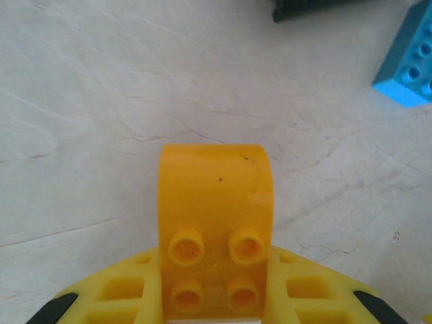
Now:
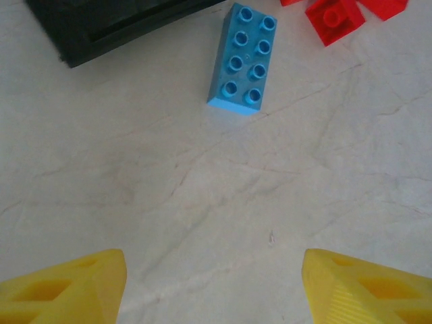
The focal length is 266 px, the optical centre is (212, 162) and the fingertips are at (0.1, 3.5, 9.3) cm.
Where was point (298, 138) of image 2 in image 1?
out of view
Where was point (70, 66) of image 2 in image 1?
[274, 20]
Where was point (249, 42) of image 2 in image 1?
out of view
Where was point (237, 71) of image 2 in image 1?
[424, 58]
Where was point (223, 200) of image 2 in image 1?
[360, 183]
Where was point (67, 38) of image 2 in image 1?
out of view
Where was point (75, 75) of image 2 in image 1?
[265, 30]
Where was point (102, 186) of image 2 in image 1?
[259, 136]
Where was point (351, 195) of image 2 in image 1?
out of view
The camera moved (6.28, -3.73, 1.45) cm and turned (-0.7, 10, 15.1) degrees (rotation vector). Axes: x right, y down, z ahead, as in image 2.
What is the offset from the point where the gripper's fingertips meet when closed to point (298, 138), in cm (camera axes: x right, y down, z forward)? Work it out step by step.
In image 1: out of view, so can't triangulate
Depth ≈ 20.1 cm
Right of the camera = (x - centre x) · depth / focal length = (298 - 212) · 20.1 / 266 = 6.5 cm
Down from the camera = (y - centre y) · depth / focal length = (138 - 162) · 20.1 / 266 = -1.8 cm
Offset = (right, down, depth) - fingertips = (6.5, -1.8, 20.1) - (0.1, 3.5, 9.3) = (6.4, -5.3, 10.8) cm
Is that point where the fingertips would close? no
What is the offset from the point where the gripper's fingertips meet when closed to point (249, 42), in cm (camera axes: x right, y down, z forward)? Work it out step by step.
In image 1: out of view, so can't triangulate
Depth ≈ 16.8 cm
Right of the camera = (x - centre x) · depth / focal length = (249 - 212) · 16.8 / 266 = 2.3 cm
Down from the camera = (y - centre y) · depth / focal length = (42 - 162) · 16.8 / 266 = -7.6 cm
Offset = (right, down, depth) - fingertips = (2.3, -7.6, 16.8) - (0.1, 3.5, 9.3) = (2.2, -11.1, 7.5) cm
Is that point where the fingertips would close? no
